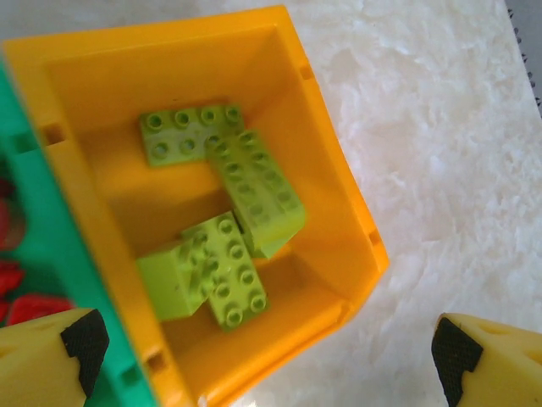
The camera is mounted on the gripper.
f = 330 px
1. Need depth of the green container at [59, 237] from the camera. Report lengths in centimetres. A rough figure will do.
~11 cm.
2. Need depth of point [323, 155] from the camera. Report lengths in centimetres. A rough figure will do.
~16 cm.
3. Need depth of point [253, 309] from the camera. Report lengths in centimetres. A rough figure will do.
~19 cm.
